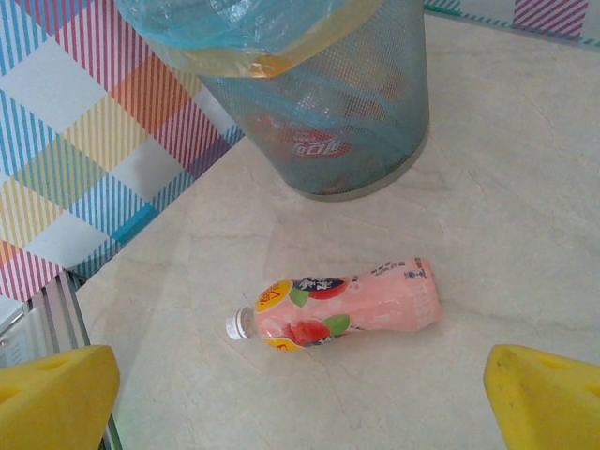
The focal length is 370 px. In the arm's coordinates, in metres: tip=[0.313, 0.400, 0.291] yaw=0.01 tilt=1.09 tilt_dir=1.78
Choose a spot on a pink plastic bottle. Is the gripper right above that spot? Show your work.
Pink plastic bottle: pixel (296, 314)
Spot straight below the gripper: (420, 441)
Offset right in the image ≈ -0.084 m
Offset up in the image ≈ 0.100 m
Image right, in the arm's axes = (cos(yaw), sin(yaw)) = (cos(0.01), sin(0.01)) = (1.000, 0.010)
Image up, in the arm's axes = (-sin(yaw), cos(yaw)) = (-0.010, 1.000)
Move = offset right × image right + offset up × image up = -0.084 × (1.000, 0.010) + 0.100 × (-0.010, 1.000) = (-0.085, 0.099) m
Goal = tip + move = (0.313, 0.400) + (-0.085, 0.099) = (0.228, 0.499) m
Length of the move = √((-0.085)² + 0.099²) = 0.130 m
Lined up (within 0.02 m)? 0.130 ≥ 0.02, so no
